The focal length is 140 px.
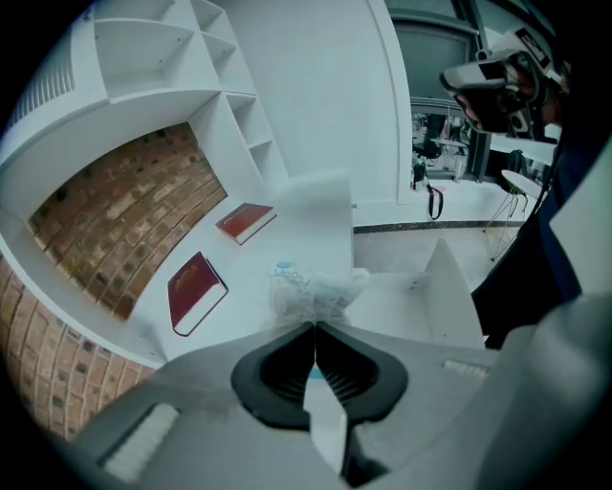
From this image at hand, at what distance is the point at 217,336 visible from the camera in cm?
22.7

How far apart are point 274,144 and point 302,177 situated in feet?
0.814

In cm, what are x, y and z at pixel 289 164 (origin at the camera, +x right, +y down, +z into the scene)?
(-16.3, -63.7, 102.0)

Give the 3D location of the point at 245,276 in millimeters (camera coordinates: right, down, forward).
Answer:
(-157, 72, 326)

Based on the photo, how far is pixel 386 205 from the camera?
1139mm

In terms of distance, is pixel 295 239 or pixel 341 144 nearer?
pixel 295 239

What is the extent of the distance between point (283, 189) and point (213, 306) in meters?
0.600

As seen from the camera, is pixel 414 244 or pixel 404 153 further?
pixel 414 244

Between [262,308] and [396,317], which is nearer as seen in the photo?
[262,308]

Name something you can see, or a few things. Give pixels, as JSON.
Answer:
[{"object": "plastic wad", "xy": [313, 291]}]

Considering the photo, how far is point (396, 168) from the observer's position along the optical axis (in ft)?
2.953

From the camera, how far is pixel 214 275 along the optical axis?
0.291 metres

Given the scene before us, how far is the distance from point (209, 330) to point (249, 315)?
0.103 m

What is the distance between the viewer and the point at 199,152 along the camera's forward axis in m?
0.543

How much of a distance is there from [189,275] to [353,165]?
1124 mm

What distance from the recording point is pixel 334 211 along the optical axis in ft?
1.391

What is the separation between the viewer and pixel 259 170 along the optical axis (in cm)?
79.9

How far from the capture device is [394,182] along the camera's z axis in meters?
0.975
